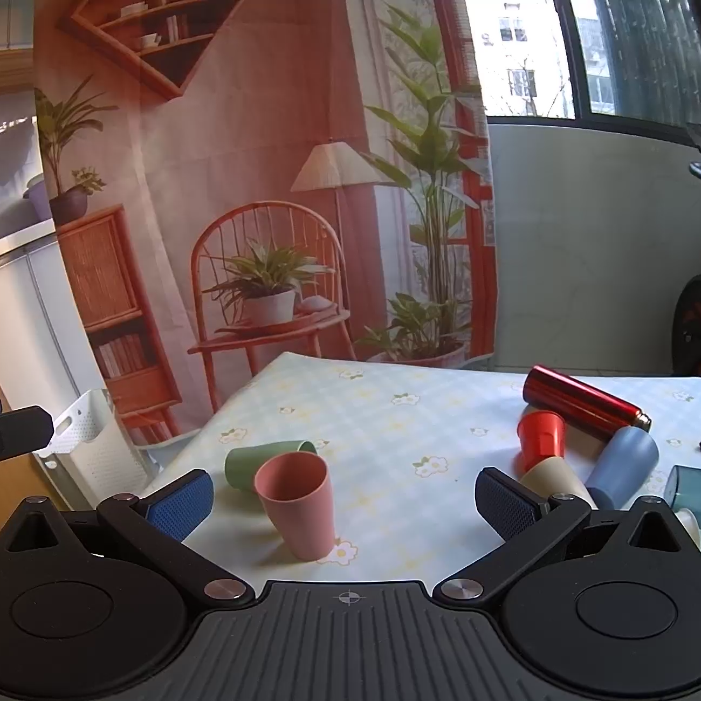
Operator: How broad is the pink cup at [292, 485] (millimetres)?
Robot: 62 millimetres.
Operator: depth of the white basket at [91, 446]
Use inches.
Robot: 37.7 inches.
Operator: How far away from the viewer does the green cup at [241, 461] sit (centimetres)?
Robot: 46.9 centimetres.
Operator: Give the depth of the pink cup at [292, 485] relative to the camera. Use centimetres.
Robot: 39.2 centimetres.
